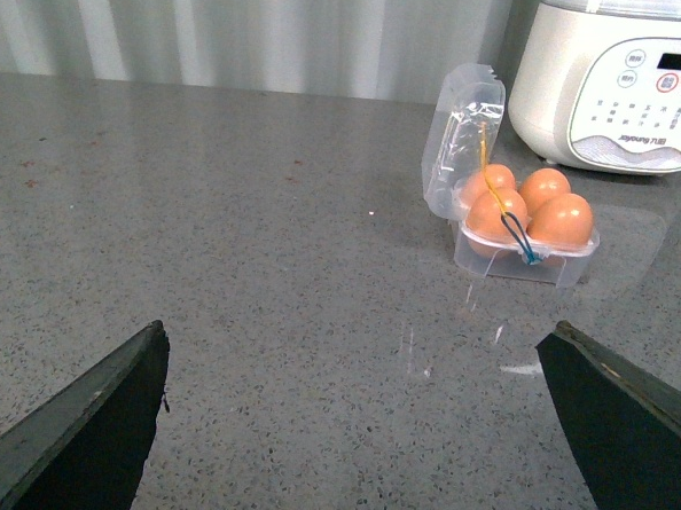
Query: does the gripper need to shift left to line up with the egg at (562, 224)
Reply YES or NO.
Result: NO
Query: how far forward must the claw go to be level with the egg at (562, 224)
(in mm)
Result: approx. 204 mm
